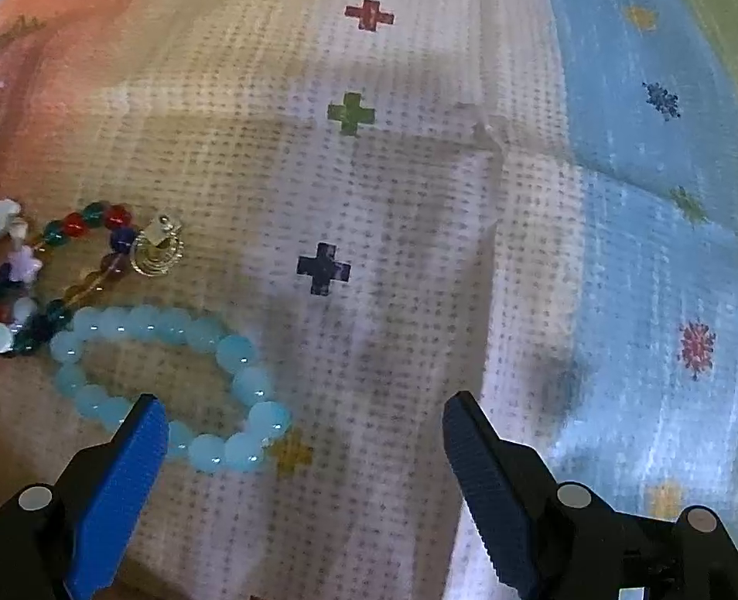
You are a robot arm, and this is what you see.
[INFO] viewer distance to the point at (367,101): 163 mm.
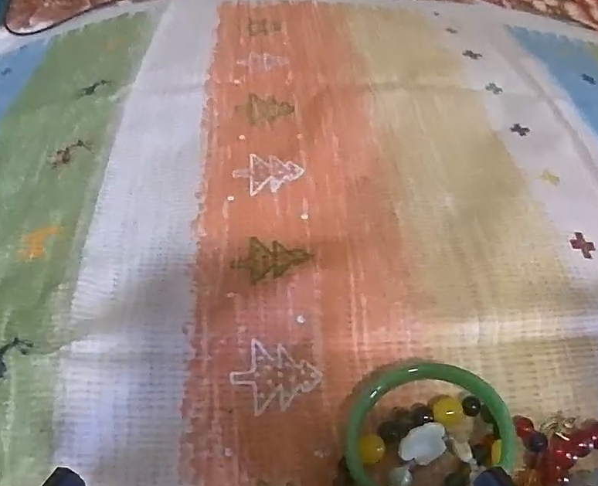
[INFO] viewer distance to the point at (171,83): 360 mm.
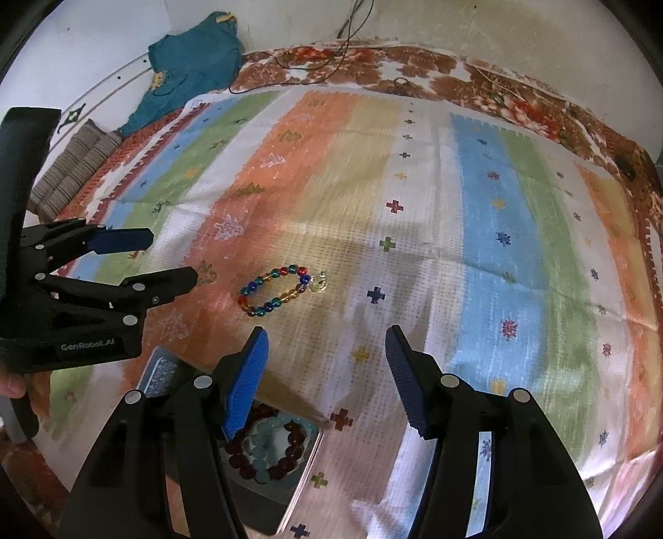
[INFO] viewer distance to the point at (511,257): 242 mm.
